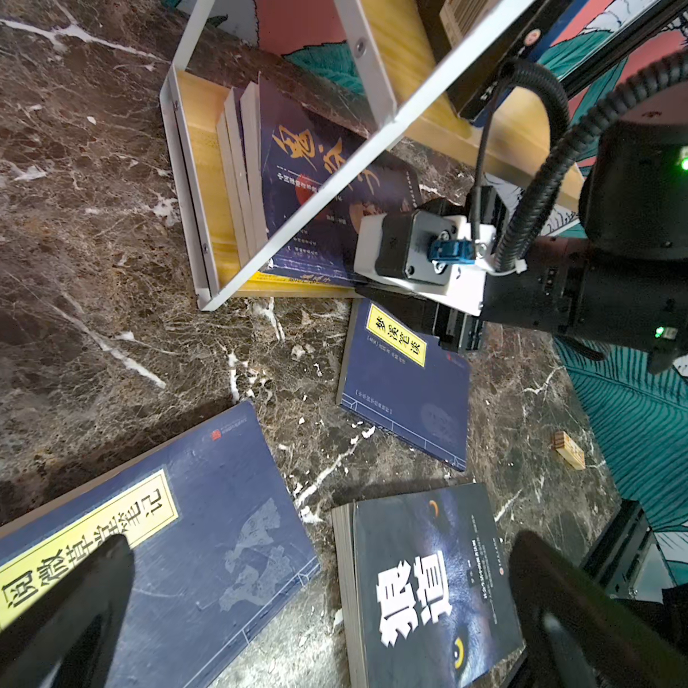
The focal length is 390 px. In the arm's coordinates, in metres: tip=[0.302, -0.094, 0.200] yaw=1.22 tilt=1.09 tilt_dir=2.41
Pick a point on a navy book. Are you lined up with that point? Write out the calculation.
Navy book: at (198, 503)
Going straight down, the gripper lands at: (130, 558)
Offset right in the picture ≈ 0.033 m
Offset up in the picture ≈ 0.030 m
Picture right, in the arm's axes = (cos(yaw), sin(yaw)) = (cos(1.22), sin(1.22)) = (0.344, 0.939)
Picture up, in the arm's axes = (-sin(yaw), cos(yaw)) = (-0.939, 0.344)
Move = offset right × picture right + offset up × picture up = 0.033 × (0.344, 0.939) + 0.030 × (-0.939, 0.344) = (-0.017, 0.041) m
Goal = tip + move = (0.302, -0.094) + (-0.017, 0.041) = (0.285, -0.053) m
Length of the move = √((-0.017)² + 0.041²) = 0.044 m
Lined up (within 0.02 m)? 0.044 ≥ 0.02, so no
